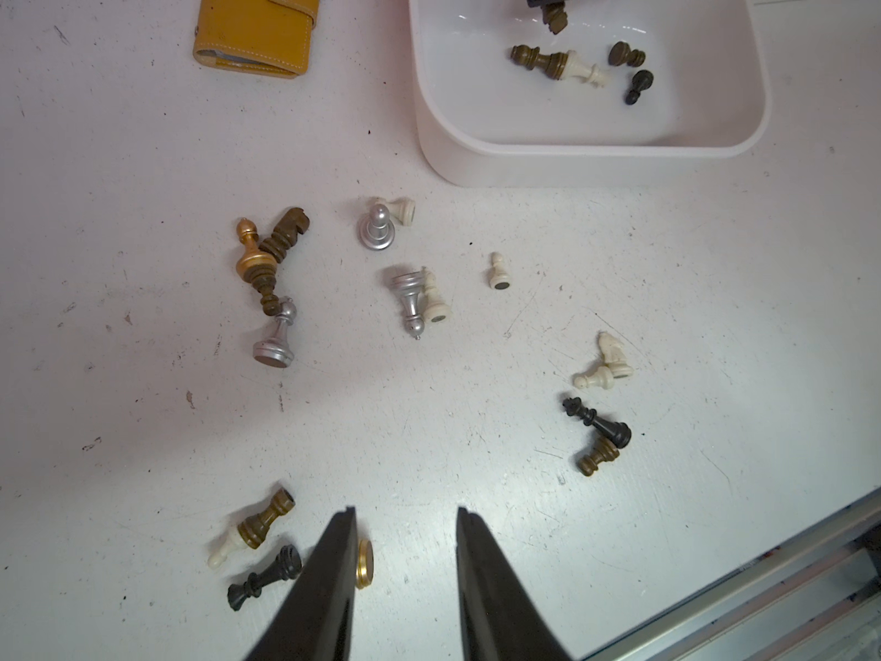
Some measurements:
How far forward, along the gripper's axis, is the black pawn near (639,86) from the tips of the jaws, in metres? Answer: 0.289 m
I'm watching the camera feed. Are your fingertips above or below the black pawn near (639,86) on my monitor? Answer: below
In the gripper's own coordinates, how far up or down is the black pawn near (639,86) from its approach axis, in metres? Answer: 0.115 m up
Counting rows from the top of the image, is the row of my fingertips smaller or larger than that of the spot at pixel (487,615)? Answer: smaller
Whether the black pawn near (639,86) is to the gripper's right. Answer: yes
